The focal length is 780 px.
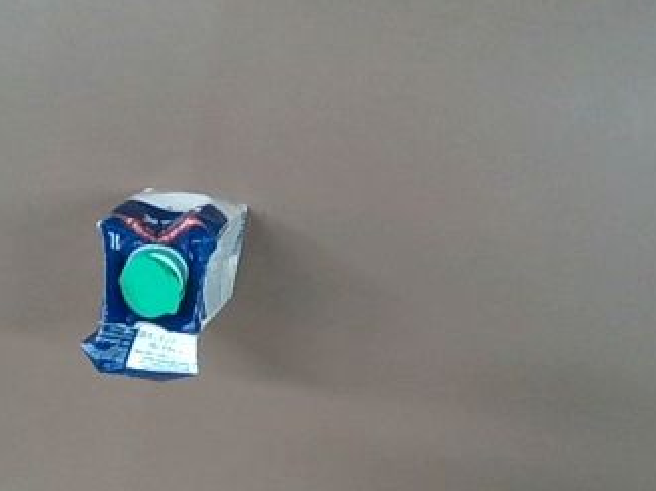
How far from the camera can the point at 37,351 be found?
0.58 metres

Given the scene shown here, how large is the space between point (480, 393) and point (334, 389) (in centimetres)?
11.2

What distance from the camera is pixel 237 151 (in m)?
0.56

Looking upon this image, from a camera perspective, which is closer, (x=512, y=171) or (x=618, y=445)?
(x=512, y=171)

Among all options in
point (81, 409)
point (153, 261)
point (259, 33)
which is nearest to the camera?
point (153, 261)

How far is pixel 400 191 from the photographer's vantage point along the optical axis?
1.873 ft

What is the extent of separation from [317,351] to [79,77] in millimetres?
266

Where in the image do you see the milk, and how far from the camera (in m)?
(161, 287), 0.368 m

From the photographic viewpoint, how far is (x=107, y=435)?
1.946 ft

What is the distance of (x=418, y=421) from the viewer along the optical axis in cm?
60.1

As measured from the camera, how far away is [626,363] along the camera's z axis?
23.60 inches

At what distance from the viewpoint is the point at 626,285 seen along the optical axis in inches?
23.21

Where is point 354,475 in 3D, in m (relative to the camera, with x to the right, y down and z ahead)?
(0.020, 0.183, 0.607)

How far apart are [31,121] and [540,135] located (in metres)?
0.36

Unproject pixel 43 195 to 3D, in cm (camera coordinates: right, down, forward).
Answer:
(-21.0, -3.7, 56.0)

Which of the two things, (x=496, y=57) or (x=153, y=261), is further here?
(x=496, y=57)

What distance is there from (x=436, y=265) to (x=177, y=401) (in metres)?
0.22

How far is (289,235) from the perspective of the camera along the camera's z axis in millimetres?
573
